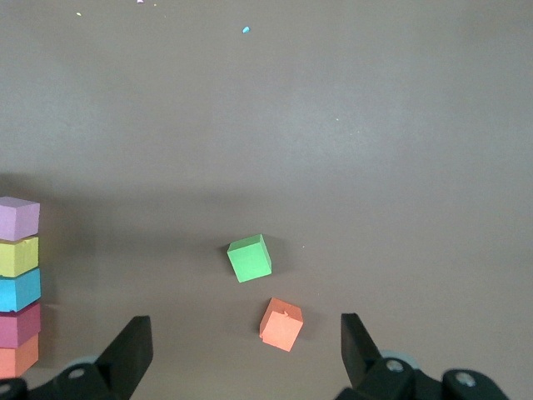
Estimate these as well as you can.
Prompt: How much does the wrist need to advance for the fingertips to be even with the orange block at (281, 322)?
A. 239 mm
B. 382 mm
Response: B

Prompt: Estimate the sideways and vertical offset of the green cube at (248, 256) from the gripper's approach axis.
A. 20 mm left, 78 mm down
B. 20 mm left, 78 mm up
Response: A

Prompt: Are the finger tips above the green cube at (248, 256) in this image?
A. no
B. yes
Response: A

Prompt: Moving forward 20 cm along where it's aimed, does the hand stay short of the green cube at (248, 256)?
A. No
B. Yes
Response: B

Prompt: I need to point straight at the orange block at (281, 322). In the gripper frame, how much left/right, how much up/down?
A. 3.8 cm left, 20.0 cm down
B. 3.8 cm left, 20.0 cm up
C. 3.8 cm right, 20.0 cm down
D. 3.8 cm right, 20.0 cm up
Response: C

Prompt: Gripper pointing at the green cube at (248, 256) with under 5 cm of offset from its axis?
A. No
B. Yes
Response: A

